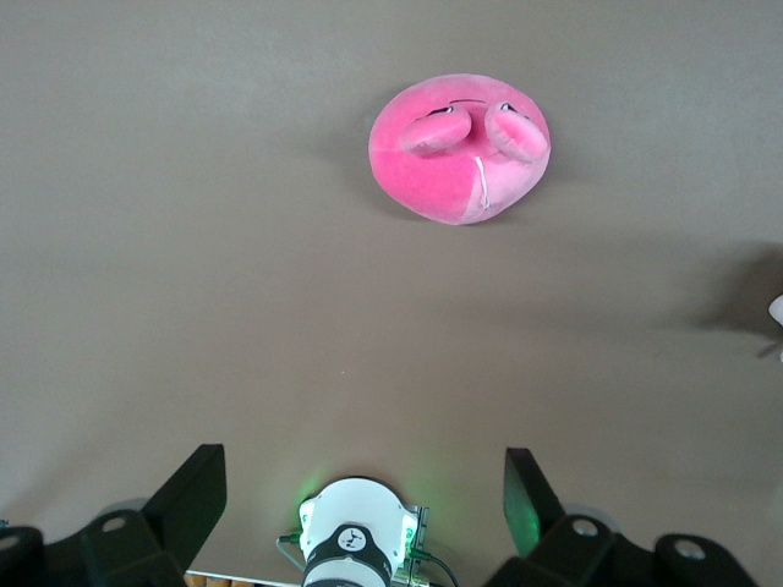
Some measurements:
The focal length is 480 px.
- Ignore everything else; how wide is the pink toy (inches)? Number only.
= 6.7
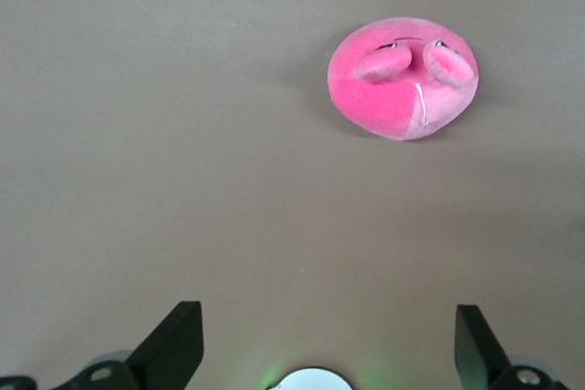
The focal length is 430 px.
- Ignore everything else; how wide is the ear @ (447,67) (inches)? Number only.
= 1.2
